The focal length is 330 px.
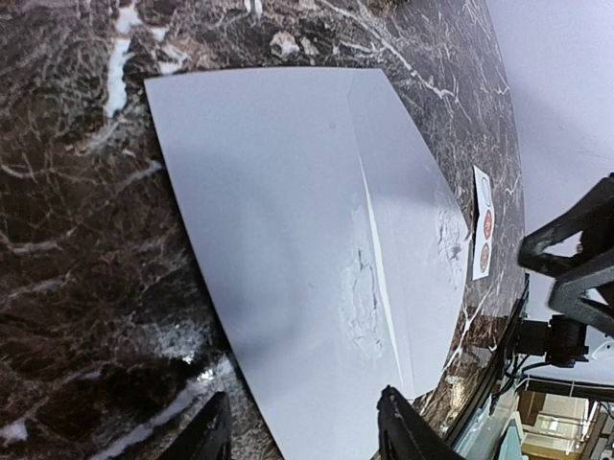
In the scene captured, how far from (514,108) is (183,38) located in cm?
70.2

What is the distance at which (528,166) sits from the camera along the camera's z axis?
0.566 metres

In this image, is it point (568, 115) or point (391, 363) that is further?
point (568, 115)

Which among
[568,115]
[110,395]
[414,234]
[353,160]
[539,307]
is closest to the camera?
[110,395]

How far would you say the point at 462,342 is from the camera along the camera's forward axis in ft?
0.917

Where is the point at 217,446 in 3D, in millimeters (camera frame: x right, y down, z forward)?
(-22, 58, 74)

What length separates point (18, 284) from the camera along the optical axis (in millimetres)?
62

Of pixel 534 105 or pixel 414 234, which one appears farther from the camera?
pixel 534 105

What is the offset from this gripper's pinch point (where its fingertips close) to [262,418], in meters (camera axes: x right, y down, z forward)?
(-0.017, 0.021, 0.024)

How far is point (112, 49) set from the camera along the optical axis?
0.077m

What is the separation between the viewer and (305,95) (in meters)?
0.129

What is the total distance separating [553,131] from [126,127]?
2.416 feet

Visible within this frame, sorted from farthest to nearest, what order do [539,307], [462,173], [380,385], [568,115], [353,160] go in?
[539,307] → [568,115] → [462,173] → [380,385] → [353,160]

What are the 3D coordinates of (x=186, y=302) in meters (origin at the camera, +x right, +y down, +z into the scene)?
(-0.035, 0.022, 0.097)

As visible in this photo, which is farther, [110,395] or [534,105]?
[534,105]

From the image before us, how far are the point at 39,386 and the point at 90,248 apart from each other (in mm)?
43

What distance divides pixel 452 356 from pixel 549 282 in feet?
1.797

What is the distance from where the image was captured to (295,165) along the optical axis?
0.413 ft

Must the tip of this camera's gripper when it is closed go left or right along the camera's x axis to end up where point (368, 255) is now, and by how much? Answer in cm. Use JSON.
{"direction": "right", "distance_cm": 3.2}

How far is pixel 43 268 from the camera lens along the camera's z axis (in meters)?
0.067

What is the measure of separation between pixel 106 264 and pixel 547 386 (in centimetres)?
94.0

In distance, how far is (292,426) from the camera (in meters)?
0.125

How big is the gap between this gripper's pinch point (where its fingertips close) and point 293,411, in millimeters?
40

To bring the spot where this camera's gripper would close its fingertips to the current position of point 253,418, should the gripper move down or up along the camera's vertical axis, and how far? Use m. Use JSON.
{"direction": "down", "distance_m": 0.019}

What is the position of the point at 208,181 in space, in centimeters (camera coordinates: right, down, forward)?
(-2.9, -1.6, 10.2)

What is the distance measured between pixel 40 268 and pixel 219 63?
0.087 m

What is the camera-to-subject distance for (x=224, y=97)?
105 millimetres
